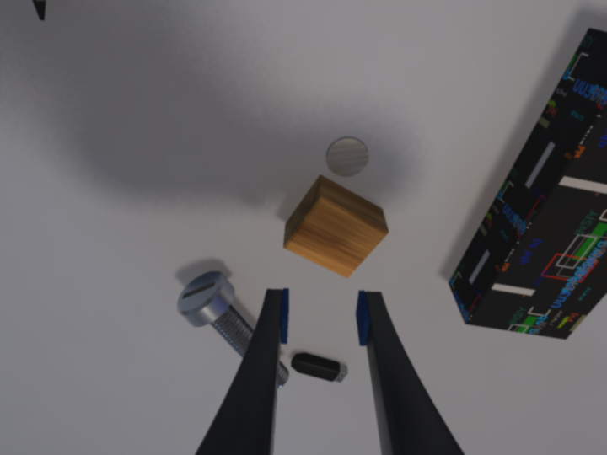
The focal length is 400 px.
> In terms of depth, which comes first from the camera: the coin near (346, 156) or the plug near (319, 366)?
A) the plug B) the coin
B
> In terms of depth, which comes first from the camera: the box near (547, 216) or the bolt near (212, 305)?
A) the box B) the bolt
A
> In terms of depth, which comes first from the camera: the point at (345, 295) or the block near (335, 227)?
A) the point at (345, 295) B) the block near (335, 227)
B
